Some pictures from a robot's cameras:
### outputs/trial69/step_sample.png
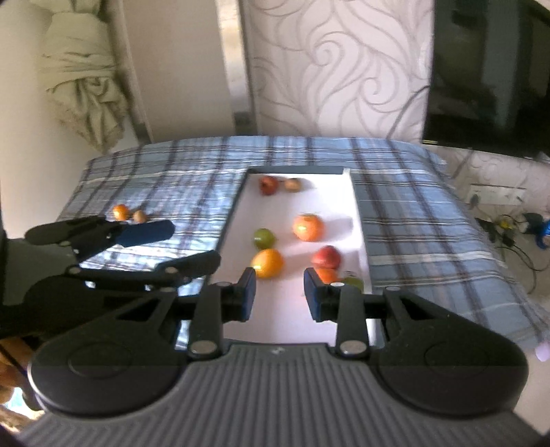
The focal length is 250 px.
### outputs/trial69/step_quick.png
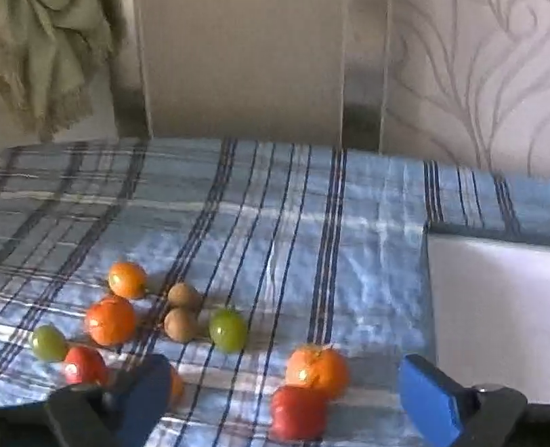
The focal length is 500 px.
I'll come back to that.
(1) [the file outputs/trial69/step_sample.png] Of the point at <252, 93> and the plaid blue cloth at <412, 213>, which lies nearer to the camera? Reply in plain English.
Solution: Comparing how far the point at <252, 93> and the plaid blue cloth at <412, 213> are from the camera, the nearer is the plaid blue cloth at <412, 213>.
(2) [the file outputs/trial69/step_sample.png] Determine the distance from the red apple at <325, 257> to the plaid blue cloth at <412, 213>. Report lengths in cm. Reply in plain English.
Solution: The estimated distance from the plaid blue cloth at <412, 213> to the red apple at <325, 257> is 19.4 centimeters.
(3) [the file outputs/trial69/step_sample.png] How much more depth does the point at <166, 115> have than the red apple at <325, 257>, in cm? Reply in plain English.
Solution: Relative to the camera, the point at <166, 115> is deeper than the red apple at <325, 257> by 38.5 centimeters.
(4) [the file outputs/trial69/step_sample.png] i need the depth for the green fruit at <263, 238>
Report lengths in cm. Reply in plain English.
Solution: The photo places the green fruit at <263, 238> at a depth of 32.7 centimeters.
